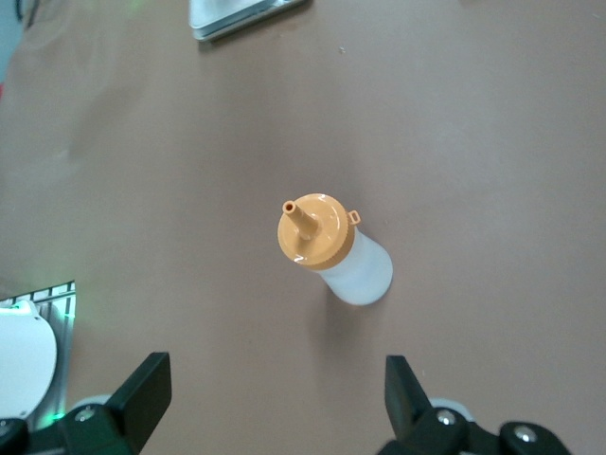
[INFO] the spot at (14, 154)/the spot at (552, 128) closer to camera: spot at (552, 128)
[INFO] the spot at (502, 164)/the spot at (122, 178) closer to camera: spot at (502, 164)
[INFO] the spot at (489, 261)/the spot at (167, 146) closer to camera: spot at (489, 261)
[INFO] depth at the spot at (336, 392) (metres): 0.37
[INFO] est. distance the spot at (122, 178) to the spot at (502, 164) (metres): 0.53
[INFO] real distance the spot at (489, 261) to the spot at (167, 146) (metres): 0.47
